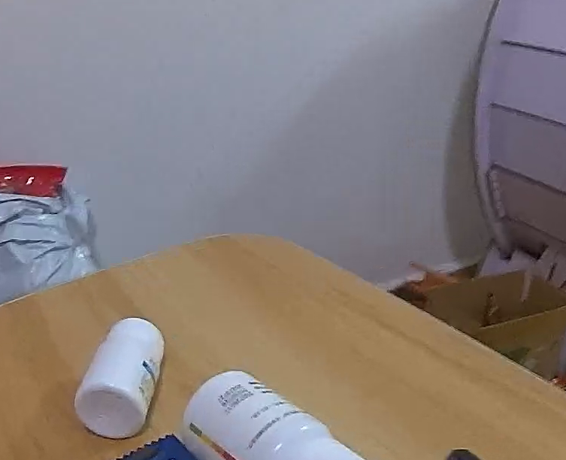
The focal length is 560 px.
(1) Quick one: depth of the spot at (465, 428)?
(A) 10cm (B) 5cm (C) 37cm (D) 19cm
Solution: D
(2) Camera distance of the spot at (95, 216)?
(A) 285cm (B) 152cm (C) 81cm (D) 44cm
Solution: C
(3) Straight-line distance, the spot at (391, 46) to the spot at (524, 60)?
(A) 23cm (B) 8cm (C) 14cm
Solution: A
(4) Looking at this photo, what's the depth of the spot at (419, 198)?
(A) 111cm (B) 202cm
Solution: A
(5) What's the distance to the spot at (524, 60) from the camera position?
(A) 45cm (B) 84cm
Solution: B
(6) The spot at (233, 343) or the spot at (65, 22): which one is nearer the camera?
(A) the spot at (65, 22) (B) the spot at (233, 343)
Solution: B
